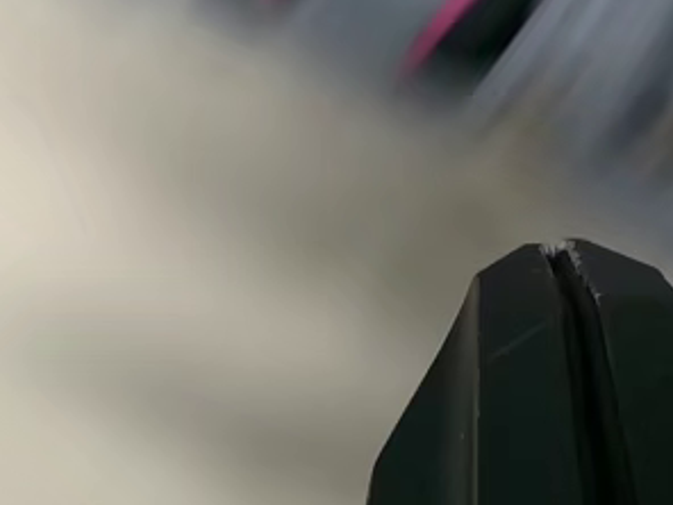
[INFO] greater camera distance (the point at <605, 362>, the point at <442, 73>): The point at <442, 73>
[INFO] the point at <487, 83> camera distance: 6 inches
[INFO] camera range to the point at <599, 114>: 6 inches
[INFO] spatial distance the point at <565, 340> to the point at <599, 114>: 4 inches
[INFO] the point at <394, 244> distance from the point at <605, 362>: 4 inches
